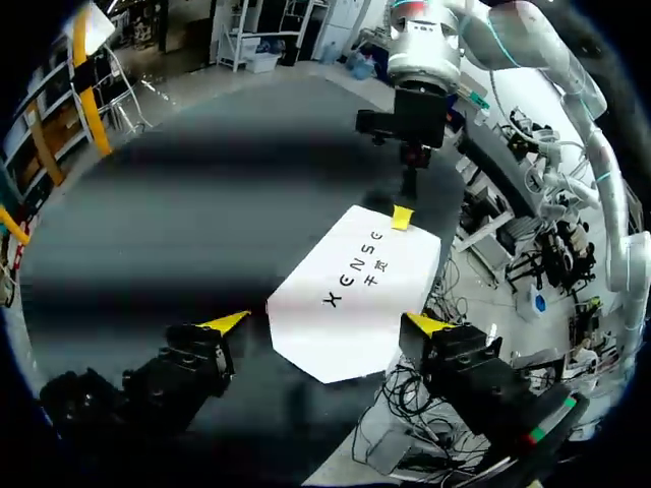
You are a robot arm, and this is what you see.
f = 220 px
**Question:** point (x=475, y=256) or point (x=264, y=373) nearer to camera
**Answer:** For point (x=475, y=256) versus point (x=264, y=373), closer to the camera is point (x=264, y=373).

**Question:** Can you tell me whether point (x=278, y=110) or point (x=225, y=83) is closer to the camera?
**Answer:** Of point (x=278, y=110) and point (x=225, y=83), the shallower in depth is point (x=278, y=110).

**Question:** How far does point (x=458, y=167) lie from the point of view of this shot? Round it.
**Answer:** In camera coordinates, point (x=458, y=167) has a depth of 113 cm.

**Question:** At what distance from the camera does point (x=508, y=254) appear? Round it.
**Answer:** The camera is separated from point (x=508, y=254) by 134 cm.

**Question:** Depth of point (x=462, y=233) from the viewer? Round it.
**Answer:** Looking through the camera, point (x=462, y=233) is about 158 cm away.

